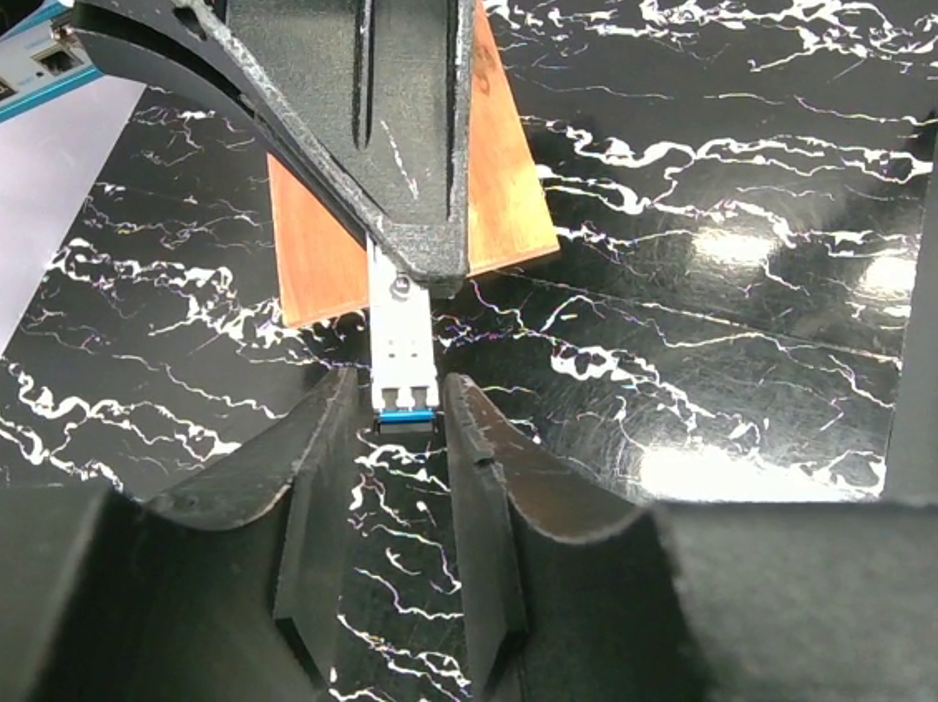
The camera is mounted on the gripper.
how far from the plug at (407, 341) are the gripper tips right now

around 1.6 cm

